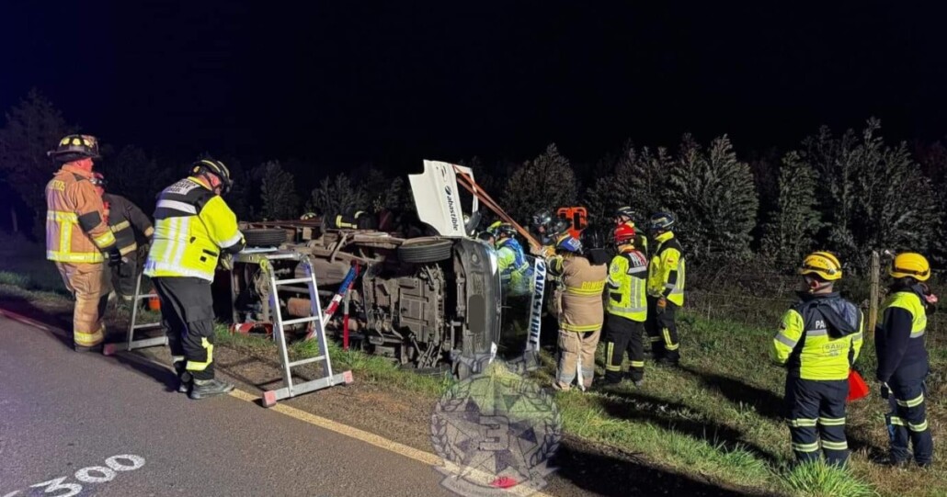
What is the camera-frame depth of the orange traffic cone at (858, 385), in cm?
402.0
